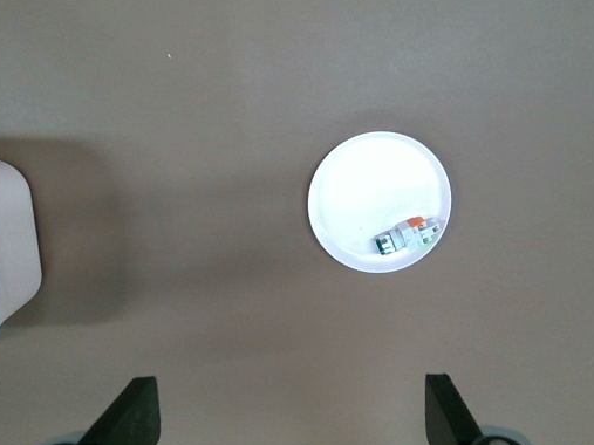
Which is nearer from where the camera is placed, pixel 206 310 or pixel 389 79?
pixel 389 79

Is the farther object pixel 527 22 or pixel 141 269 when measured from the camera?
pixel 141 269

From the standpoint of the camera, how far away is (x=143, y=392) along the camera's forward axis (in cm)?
14.0

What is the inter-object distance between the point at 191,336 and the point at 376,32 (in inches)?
18.72

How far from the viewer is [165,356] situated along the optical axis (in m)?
0.657

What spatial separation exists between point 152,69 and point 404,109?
0.318 m

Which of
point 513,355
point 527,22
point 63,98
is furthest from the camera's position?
point 513,355

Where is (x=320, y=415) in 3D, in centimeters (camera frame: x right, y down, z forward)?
(3.5, 28.5, 67.0)

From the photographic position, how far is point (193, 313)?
64.0 cm

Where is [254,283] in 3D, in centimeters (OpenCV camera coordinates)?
(-5.7, 8.4, 62.7)

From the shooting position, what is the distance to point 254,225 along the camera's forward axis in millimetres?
608

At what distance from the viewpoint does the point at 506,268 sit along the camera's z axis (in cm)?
60.8

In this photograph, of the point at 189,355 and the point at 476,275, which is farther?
the point at 189,355

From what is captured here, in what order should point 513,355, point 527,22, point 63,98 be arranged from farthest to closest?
point 513,355 > point 63,98 > point 527,22

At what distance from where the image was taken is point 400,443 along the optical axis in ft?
2.218

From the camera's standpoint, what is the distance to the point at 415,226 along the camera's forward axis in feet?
1.900

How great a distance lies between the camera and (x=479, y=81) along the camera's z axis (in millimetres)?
555

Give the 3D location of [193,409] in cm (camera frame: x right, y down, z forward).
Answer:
(-15.1, 27.5, 67.5)

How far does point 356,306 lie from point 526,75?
37.3 cm

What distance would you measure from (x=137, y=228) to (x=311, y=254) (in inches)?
9.20

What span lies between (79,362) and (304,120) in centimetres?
46.9

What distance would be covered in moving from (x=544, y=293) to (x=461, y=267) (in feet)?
0.416

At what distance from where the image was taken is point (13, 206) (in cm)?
55.3
